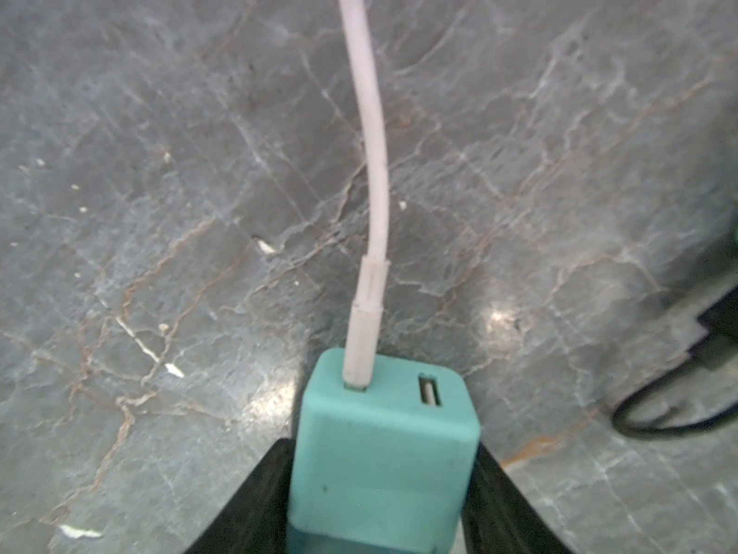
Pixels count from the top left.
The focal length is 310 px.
Input: How far into the scene is the grey tabletop at <134, 192>, counting from the camera?
Output: 0.081m
Input: Depth of the spot at pixel <705, 419> from the viewer?
Output: 0.085m
Input: what is distance of the spot at pixel <472, 110> to the camera
Output: 0.070m
Input: Please report the distance between the lens and the spot at pixel <310, 124>.
Output: 0.074m
Input: camera to the spot at pixel <454, 159> distance pls
Output: 0.073m
Input: How far does the spot at pixel <282, 488> lie from the point of view of this shot?
Output: 0.078m
Input: Depth of the spot at pixel <546, 326> from the viewer?
Output: 0.083m
